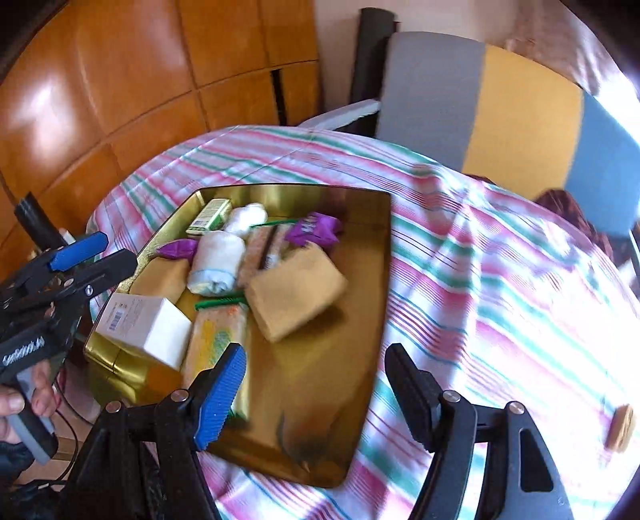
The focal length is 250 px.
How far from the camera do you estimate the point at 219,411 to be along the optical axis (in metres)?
0.077

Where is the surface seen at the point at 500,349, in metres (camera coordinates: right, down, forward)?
(0.177, 0.066, 0.178)

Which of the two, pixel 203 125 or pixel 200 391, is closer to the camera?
pixel 200 391

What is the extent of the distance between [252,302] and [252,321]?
0.058 meters

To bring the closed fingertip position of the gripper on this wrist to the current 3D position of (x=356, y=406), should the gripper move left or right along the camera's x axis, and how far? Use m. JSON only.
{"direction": "right", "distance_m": 0.032}

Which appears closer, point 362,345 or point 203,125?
point 362,345

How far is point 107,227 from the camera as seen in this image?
391 millimetres

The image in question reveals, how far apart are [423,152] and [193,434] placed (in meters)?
0.980

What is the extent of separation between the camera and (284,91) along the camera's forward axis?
0.899 m

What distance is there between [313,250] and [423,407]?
0.156 meters

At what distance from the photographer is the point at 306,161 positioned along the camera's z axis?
0.416 m

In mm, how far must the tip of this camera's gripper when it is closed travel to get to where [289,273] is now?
73

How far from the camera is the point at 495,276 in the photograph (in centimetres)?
22.7

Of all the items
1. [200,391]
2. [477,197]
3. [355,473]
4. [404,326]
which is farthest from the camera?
[477,197]

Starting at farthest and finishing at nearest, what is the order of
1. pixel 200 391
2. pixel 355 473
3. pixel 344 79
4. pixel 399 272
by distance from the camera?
pixel 344 79 → pixel 399 272 → pixel 355 473 → pixel 200 391

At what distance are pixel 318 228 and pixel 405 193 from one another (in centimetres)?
17.1

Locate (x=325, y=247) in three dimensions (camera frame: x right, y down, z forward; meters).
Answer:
(0.011, -0.034, 0.255)

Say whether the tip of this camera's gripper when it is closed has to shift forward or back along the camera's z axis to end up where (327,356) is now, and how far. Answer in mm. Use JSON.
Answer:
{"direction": "forward", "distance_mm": 73}

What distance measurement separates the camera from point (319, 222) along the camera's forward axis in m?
0.251

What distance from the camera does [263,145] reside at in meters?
0.493

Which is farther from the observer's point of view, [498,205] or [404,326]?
[498,205]

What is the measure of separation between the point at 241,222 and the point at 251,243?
3.6 cm

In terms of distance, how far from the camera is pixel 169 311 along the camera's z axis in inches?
7.34

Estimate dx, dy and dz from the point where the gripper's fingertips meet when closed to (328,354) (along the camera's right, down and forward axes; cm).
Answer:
(1.1, 2.7, 7.4)

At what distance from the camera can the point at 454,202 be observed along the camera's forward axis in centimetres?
27.7

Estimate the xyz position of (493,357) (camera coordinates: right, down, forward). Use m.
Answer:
(0.166, 0.072, 0.175)

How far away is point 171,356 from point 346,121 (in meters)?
0.796
